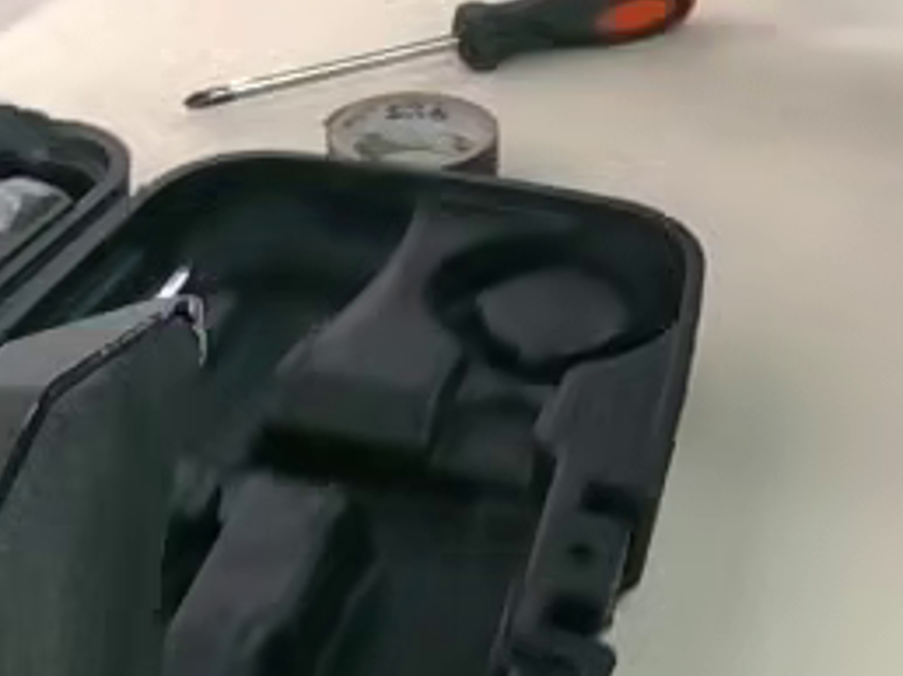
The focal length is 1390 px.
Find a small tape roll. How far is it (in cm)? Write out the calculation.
Location: (400, 131)
Edge pixels: (327, 121), (497, 137)
Span in pixels = √((497 − 327)² + (137 − 121)²) = 171 px
Actual span ≈ 5.1 cm
Depth = focal length × actual span / span in pixels = 1390 × 5.1 / 171 = 41.5 cm
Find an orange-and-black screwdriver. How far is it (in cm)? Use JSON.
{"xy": [628, 1], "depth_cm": 48.1}
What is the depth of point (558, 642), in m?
0.214
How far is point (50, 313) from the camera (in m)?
0.297
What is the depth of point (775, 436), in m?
0.300
